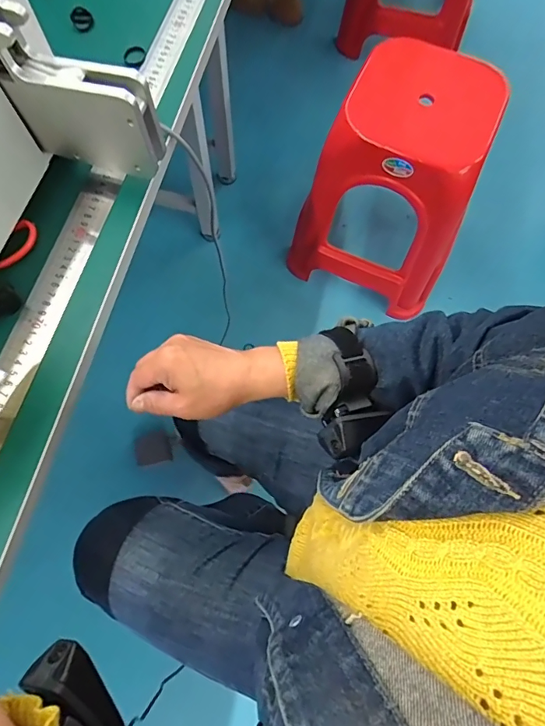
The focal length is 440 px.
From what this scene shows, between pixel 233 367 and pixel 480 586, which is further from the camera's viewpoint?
pixel 233 367

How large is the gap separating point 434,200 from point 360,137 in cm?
20.1

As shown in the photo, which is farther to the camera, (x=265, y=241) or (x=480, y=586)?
(x=265, y=241)

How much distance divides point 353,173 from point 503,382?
791mm

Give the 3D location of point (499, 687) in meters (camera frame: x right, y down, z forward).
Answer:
(0.080, 0.115, 0.156)

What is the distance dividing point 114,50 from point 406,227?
0.873 metres

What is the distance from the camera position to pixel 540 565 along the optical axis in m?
0.169

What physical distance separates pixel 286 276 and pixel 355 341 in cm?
96.1

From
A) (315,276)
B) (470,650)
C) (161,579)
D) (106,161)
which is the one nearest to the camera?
(470,650)

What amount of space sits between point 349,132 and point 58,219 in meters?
0.613

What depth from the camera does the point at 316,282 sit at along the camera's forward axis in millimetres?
1272

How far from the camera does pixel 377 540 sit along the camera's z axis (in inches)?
9.20

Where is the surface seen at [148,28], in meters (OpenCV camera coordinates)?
(-0.212, -0.571, 0.750)

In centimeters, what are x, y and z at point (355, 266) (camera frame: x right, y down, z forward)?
(21.2, -24.6, 112.4)

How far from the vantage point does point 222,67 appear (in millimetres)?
1060

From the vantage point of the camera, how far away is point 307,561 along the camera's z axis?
328 millimetres

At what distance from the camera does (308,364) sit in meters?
0.355

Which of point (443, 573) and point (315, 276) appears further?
point (315, 276)

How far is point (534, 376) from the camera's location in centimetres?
22.1

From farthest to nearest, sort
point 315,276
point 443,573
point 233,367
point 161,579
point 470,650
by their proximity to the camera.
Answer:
point 315,276 > point 161,579 > point 233,367 > point 443,573 > point 470,650

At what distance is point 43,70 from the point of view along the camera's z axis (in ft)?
1.161

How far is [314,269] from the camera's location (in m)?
1.211

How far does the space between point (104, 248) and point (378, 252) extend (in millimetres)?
1142
